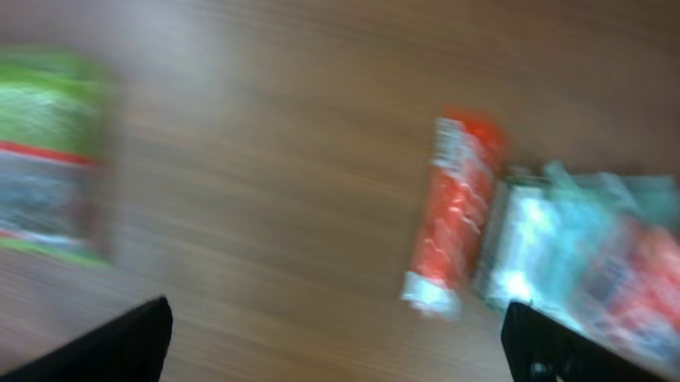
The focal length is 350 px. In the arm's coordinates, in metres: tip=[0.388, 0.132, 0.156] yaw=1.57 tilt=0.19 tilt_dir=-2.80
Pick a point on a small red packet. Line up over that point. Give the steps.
Small red packet: at (469, 157)
Spot straight below the gripper: (352, 180)
Offset right in the picture: about 0.083 m
Offset up in the picture: about 0.019 m
Picture right, in the arm's axes = (cos(yaw), sin(yaw)) = (cos(1.57), sin(1.57)) = (0.001, 1.000)
Picture up, in the arm's axes = (-sin(yaw), cos(yaw)) = (-1.000, 0.001)
Move = offset right * picture right + offset up * picture up = 0.083 * (0.001, 1.000) + 0.019 * (-1.000, 0.001) = (-0.019, 0.083) m
Target = tip + move = (0.388, 0.132) + (-0.019, 0.083) = (0.369, 0.215) m
Length of the move = sqrt((-0.019)^2 + 0.083^2) = 0.085 m
Lined up already (within 0.02 m)? 0.085 >= 0.02, so no
